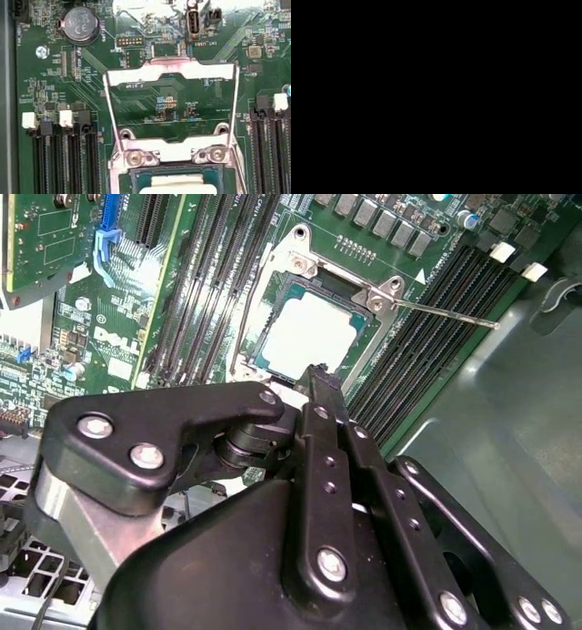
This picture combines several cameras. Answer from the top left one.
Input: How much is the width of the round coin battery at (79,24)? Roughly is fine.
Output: 0.02 m
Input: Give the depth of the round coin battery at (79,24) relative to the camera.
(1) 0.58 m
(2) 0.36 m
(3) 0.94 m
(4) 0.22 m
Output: (4)
